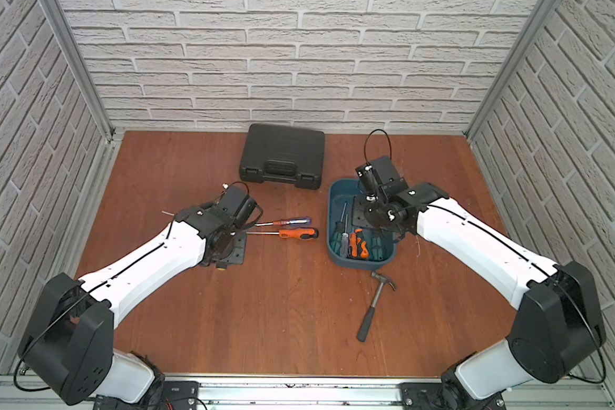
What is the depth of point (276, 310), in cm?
87.3
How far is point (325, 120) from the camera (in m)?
1.247
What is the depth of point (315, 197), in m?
1.075
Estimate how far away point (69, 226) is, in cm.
105.7
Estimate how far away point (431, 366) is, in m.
0.807
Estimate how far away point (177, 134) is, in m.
1.232
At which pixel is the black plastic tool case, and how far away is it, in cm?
(263, 143), 116.4 cm
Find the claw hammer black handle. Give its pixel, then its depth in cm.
(363, 331), 84.4 cm
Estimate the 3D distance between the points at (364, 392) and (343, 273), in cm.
25.4
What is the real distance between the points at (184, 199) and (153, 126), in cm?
33.5
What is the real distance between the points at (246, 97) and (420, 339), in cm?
79.2
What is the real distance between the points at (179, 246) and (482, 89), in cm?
103.0
